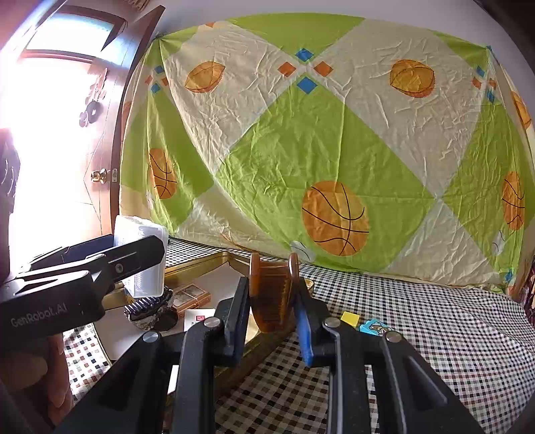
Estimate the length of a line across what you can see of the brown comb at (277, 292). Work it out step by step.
Real size ≈ 2.3 cm
Edge pixels: (249, 292), (293, 292)
Apparent size = 293 - 249 = 44 px
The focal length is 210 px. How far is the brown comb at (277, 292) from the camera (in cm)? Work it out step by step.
Depth = focal length * real size / apparent size = 210 * 2.3 / 44 = 11.0 cm
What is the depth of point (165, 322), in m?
0.214
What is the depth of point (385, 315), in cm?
29.1
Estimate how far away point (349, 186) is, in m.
0.402
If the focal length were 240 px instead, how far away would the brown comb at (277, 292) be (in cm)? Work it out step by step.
Depth = focal length * real size / apparent size = 240 * 2.3 / 44 = 12.5 cm
